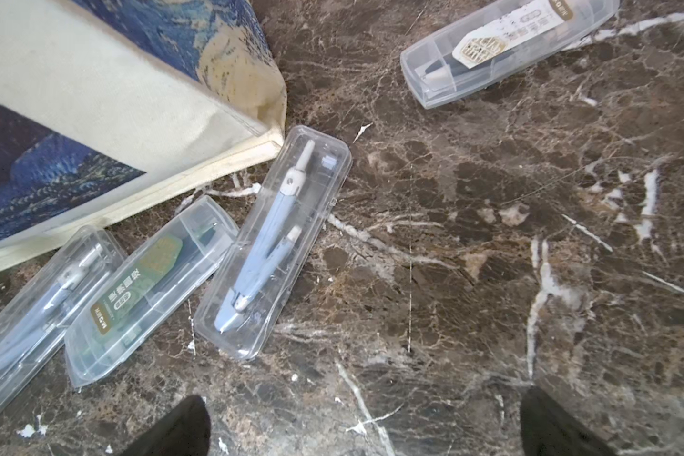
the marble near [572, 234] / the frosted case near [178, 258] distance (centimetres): 24
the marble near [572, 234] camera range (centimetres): 18
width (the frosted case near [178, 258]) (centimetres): 4
